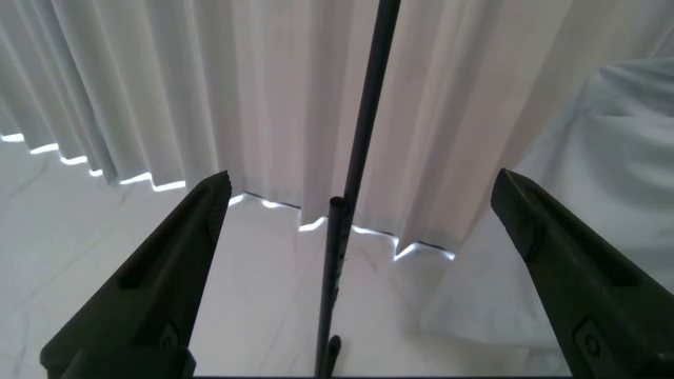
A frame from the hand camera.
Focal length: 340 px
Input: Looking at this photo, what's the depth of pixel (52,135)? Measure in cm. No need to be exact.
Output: 169cm
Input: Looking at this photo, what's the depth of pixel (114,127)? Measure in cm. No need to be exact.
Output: 145cm
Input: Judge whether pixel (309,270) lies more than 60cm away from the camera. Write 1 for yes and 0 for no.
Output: 1
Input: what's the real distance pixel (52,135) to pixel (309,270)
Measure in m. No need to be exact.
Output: 1.48m
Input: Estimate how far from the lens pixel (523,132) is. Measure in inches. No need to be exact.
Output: 41in
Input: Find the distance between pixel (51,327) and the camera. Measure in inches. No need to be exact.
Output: 42in
